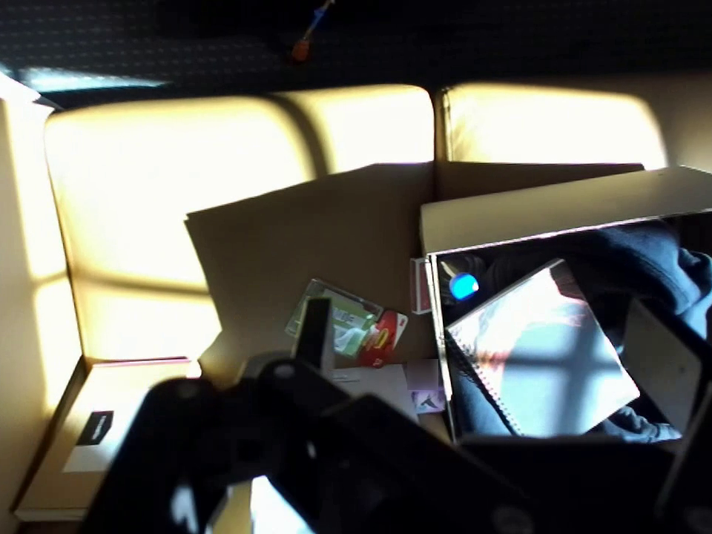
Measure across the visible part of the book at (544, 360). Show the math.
Actual size ≈ 15.2 cm
Edge pixels: (489, 395), (599, 327)
Size in pixels = √((599 − 489)² + (395 − 327)²) = 129 px
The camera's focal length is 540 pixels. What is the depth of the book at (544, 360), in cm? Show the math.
Distance = focal length × actual size ÷ size in pixels = 540 × 15.2 ÷ 129 = 63.6 cm
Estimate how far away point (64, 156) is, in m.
0.805
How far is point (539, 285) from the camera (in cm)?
61.5
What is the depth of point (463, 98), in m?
0.825
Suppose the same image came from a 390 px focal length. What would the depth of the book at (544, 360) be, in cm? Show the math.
Distance = focal length × actual size ÷ size in pixels = 390 × 15.2 ÷ 129 = 46.0 cm
